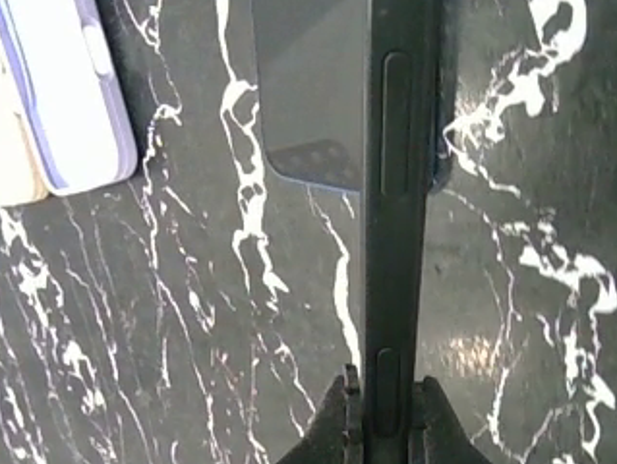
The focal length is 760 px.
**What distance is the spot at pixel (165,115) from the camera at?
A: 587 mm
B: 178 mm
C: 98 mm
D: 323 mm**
D: 323 mm

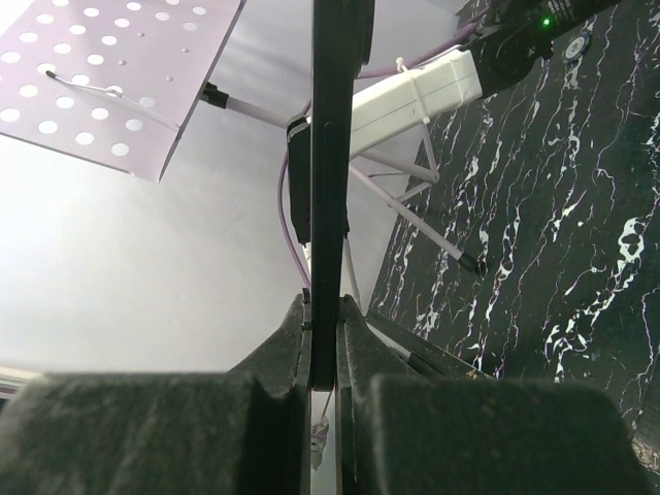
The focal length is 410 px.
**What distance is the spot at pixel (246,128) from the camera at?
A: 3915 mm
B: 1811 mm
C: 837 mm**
C: 837 mm

